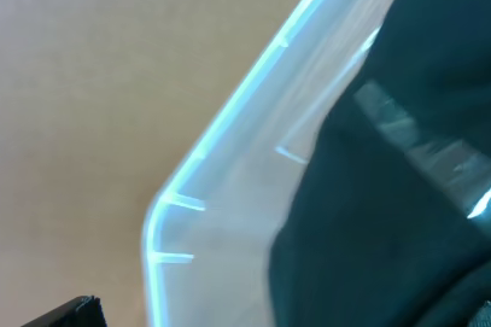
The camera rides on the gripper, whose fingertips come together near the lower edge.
fingertip-to-container near (220, 205) distance: 0.17 metres
